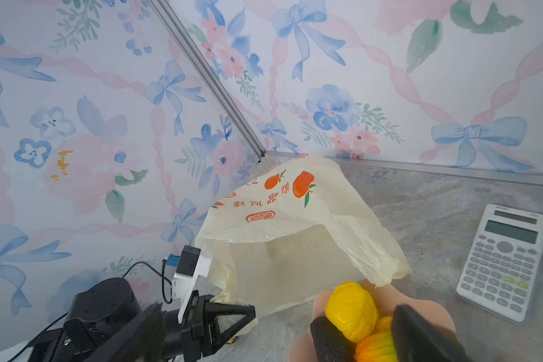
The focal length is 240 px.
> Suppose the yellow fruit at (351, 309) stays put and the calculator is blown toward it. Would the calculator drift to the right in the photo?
No
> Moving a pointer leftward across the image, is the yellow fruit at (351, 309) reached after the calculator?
Yes
